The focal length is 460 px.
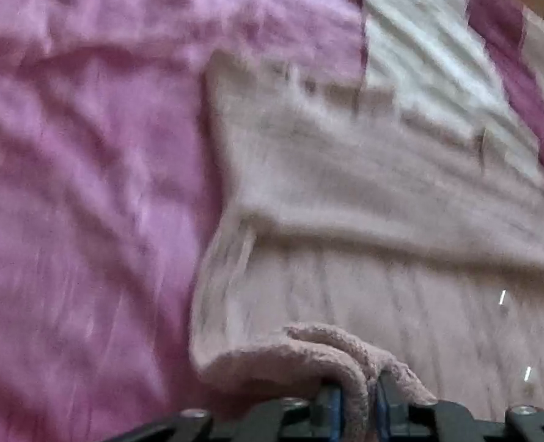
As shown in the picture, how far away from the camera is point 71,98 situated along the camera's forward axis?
0.26 m

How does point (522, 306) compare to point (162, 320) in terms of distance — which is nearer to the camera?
point (162, 320)

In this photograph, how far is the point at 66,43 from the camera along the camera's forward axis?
298 millimetres

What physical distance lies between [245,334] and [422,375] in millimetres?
107

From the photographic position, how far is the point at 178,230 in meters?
0.23

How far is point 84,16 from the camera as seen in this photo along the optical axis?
328 mm

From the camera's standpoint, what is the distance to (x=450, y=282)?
304 mm

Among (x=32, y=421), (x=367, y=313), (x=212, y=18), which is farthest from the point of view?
(x=212, y=18)

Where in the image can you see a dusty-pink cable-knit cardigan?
(385, 212)

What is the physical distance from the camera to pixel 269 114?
32.0 centimetres

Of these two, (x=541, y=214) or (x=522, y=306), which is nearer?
(x=522, y=306)

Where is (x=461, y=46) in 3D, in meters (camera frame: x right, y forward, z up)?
(0.308, 0.684, 0.305)

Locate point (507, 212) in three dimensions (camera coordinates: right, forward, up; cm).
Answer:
(22.2, 39.2, 1.2)

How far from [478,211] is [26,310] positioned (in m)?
0.35

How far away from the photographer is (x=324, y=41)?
48.4 cm

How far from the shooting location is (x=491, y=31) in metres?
0.87

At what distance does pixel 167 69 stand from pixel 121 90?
0.152ft

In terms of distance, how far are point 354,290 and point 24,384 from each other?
18.5cm
